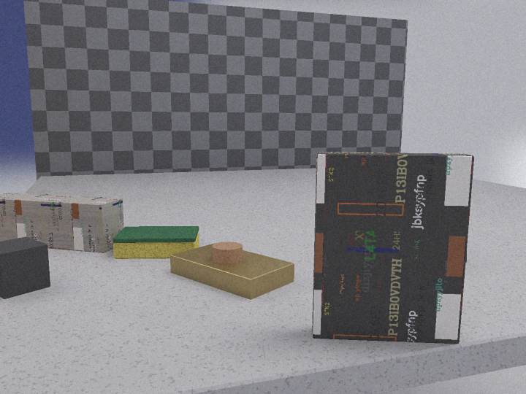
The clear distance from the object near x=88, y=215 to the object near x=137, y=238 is 7 mm.
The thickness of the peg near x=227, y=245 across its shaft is 33 mm.
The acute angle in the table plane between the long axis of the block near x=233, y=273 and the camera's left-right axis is 41°.
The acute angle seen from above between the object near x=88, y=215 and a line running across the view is 14°.
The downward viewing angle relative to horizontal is 10°.
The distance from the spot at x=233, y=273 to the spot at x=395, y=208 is 187 mm.
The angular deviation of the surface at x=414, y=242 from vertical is 0°.
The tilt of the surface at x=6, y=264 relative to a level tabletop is 90°.
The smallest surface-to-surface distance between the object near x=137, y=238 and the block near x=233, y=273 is 21 mm.
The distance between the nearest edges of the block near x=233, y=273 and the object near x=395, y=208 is 82 mm.
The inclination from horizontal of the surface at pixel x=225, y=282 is 90°.
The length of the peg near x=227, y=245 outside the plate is 15 mm.
